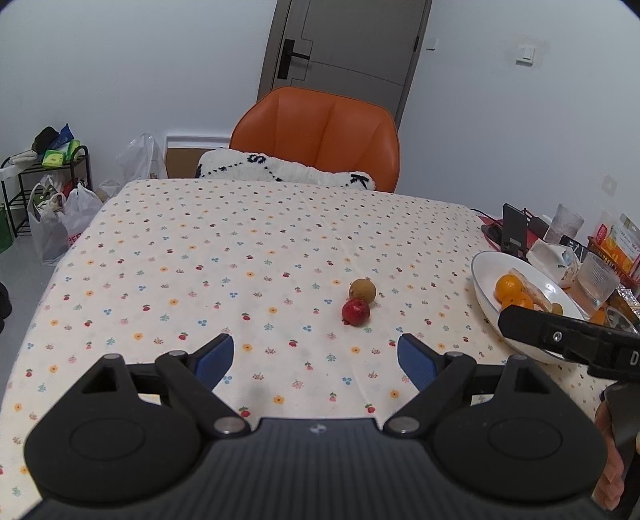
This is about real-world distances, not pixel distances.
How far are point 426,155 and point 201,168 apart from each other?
1.217 m

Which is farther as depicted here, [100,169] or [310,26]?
[100,169]

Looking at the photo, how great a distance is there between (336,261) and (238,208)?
0.160 meters

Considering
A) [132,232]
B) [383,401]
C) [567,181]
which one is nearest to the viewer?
[383,401]

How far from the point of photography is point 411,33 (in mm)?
1318

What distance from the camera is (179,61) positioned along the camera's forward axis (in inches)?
45.39

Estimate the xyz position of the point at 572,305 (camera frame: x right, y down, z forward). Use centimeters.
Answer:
(36.9, 5.5, 31.1)

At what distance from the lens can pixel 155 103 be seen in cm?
125.5

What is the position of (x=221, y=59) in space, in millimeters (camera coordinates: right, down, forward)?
(-508, -1087, 1223)

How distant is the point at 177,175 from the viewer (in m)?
1.465

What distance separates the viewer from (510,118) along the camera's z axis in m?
0.910

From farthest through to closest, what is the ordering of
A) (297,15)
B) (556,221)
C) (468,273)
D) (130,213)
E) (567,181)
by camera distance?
(297,15)
(567,181)
(556,221)
(468,273)
(130,213)

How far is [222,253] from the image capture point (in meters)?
0.306

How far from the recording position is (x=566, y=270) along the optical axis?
0.377 m

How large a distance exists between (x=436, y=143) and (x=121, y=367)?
1.620 m

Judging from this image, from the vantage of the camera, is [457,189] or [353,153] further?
[457,189]

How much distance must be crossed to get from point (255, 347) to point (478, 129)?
4.409 feet

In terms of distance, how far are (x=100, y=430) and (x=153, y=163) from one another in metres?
1.556

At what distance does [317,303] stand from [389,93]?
1.729 m

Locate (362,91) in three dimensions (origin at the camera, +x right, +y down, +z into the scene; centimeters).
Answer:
(25.8, -102.8, 151.4)

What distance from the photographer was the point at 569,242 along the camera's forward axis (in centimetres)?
47.7

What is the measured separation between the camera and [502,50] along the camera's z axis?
0.846 metres

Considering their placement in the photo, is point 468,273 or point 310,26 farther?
point 310,26
